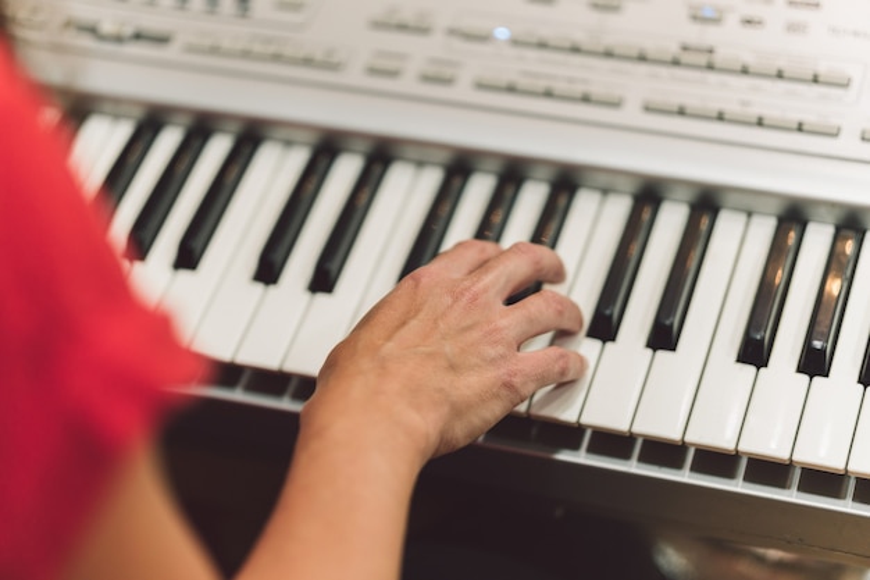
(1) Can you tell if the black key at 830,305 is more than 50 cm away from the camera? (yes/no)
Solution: Yes.
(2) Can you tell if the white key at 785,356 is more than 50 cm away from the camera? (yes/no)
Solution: Yes.
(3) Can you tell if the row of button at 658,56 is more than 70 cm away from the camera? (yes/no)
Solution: Yes.
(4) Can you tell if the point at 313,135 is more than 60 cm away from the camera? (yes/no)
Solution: Yes.
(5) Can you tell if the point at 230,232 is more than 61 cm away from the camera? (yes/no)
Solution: Yes.
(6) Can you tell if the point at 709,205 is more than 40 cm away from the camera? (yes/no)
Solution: Yes.
